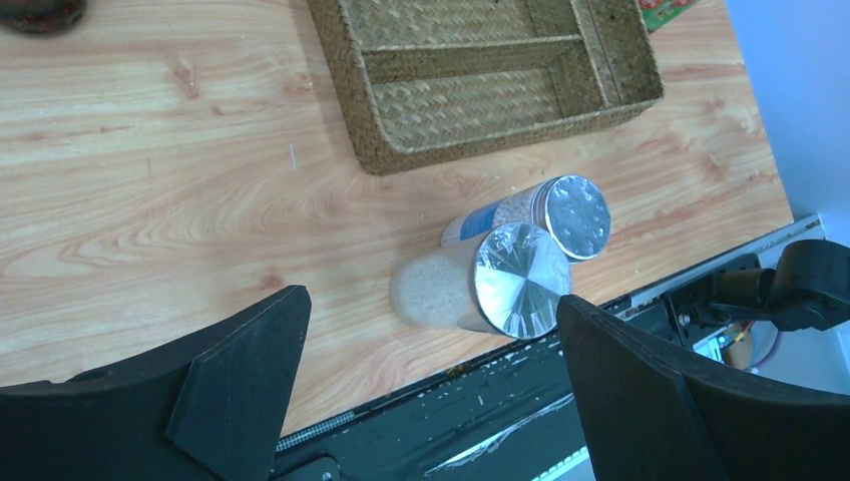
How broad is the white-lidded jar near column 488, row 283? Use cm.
6.0

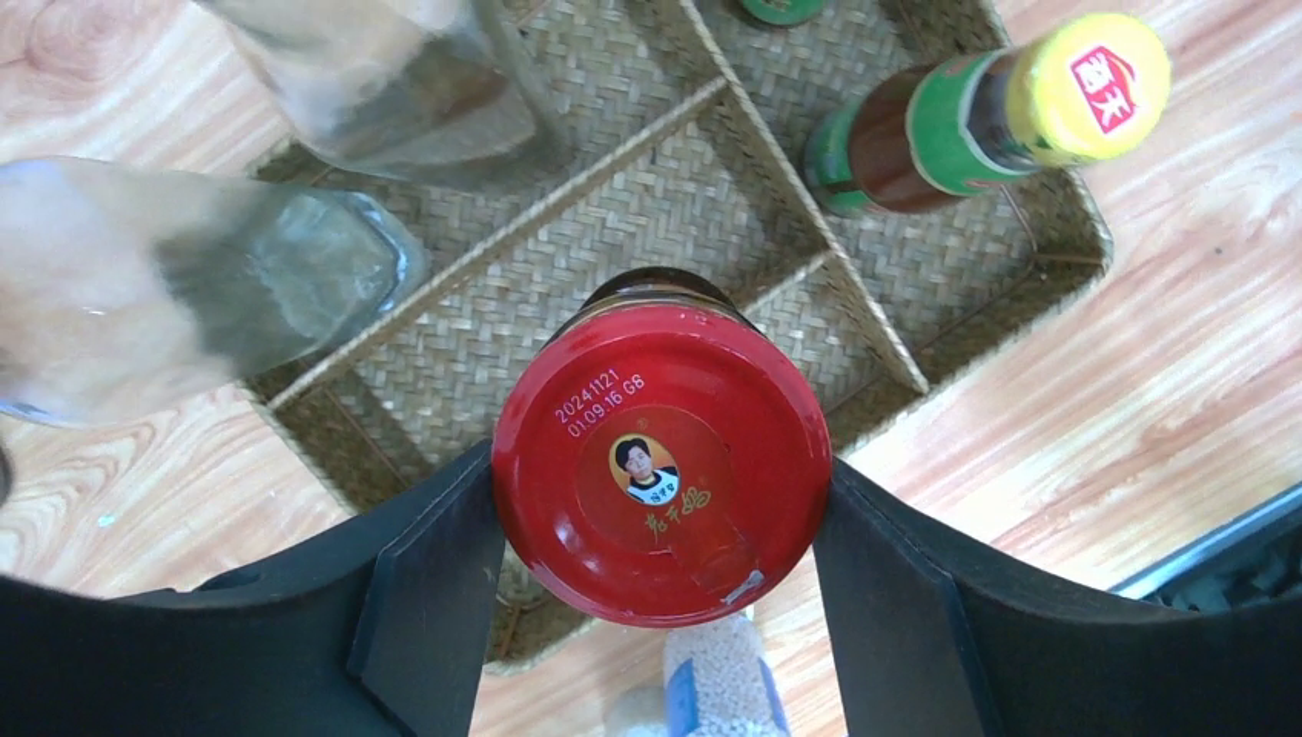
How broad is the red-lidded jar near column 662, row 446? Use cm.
6.4

